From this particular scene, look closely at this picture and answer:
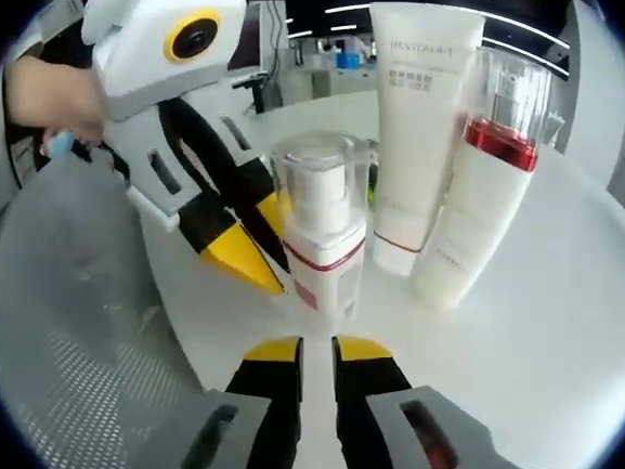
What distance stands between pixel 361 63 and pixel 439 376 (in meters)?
3.453

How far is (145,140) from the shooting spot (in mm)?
85

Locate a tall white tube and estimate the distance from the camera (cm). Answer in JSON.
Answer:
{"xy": [419, 117], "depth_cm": 9.7}

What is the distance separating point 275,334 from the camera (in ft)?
0.482

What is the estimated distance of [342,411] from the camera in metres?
0.063

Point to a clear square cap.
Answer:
[322, 225]

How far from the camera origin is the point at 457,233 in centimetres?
10.6

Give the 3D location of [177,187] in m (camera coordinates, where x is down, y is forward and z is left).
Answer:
(-0.022, 0.095, 0.065)

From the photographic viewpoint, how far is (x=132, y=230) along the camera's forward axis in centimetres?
25.8

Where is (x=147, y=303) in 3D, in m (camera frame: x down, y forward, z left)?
(0.065, 0.169, 0.156)

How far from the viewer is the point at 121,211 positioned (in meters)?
0.272

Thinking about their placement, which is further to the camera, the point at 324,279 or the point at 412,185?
the point at 412,185

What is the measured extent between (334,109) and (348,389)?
2.221 ft

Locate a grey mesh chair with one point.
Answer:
(73,334)

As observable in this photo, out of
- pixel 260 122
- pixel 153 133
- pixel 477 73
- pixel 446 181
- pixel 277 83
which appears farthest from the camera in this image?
pixel 277 83

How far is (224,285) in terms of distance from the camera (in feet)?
0.594

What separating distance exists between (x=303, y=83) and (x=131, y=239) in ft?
12.023

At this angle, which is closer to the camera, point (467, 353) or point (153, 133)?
point (153, 133)

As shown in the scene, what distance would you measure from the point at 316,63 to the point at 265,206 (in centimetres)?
364.8

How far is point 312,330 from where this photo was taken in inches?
5.82
